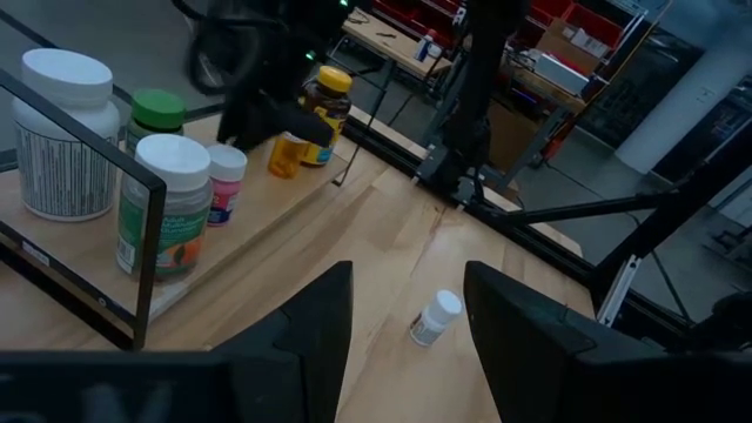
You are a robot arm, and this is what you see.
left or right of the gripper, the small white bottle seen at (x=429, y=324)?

right

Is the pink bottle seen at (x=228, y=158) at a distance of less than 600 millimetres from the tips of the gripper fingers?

yes

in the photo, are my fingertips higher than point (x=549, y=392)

yes

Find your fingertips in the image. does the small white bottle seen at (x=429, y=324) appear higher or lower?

lower

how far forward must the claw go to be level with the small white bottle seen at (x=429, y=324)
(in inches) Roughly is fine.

11 inches

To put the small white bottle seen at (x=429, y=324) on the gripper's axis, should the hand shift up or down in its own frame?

down

